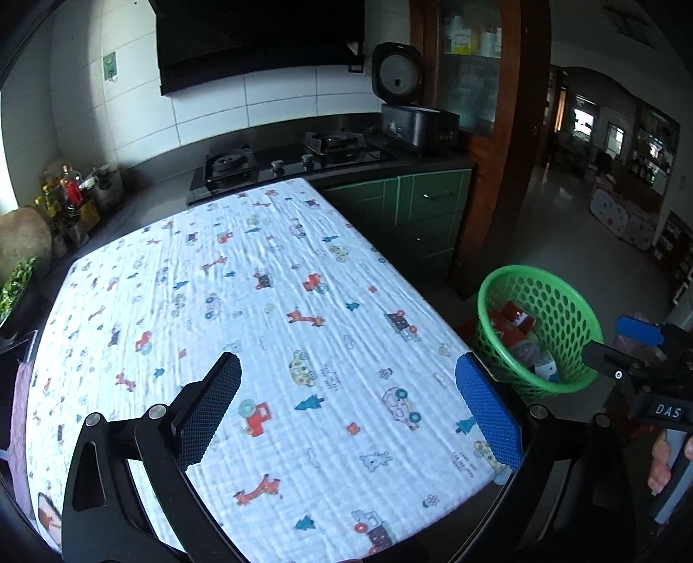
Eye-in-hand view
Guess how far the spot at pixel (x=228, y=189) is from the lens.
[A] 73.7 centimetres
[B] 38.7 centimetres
A
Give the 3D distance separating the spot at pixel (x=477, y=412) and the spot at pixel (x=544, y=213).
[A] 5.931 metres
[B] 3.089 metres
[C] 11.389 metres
B
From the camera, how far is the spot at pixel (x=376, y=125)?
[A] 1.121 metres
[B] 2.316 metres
A
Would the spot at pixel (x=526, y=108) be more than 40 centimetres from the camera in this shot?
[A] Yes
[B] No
A
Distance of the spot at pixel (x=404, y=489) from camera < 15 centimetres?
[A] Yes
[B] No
B
